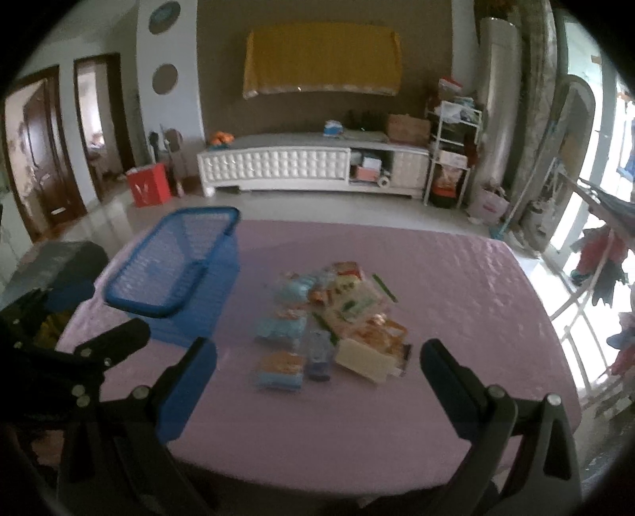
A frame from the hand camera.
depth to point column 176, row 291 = 43.6 cm
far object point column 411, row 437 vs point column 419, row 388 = point column 419, row 388
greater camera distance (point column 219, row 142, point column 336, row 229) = point column 219, row 142
